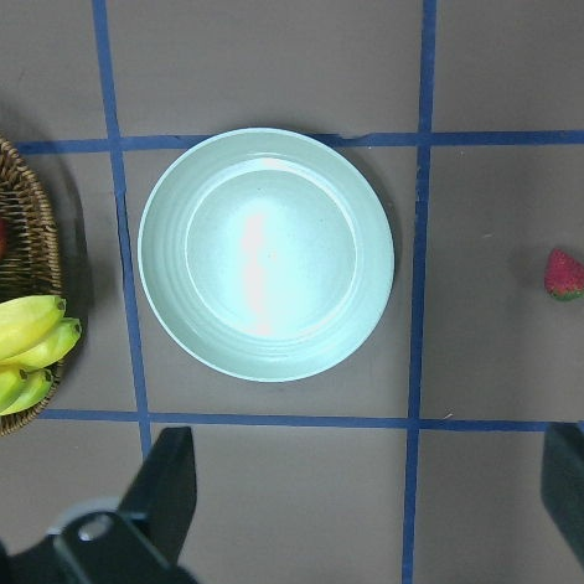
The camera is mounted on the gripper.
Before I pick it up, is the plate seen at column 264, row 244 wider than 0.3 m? no
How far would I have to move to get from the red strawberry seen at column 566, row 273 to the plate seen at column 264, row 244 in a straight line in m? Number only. 0.23
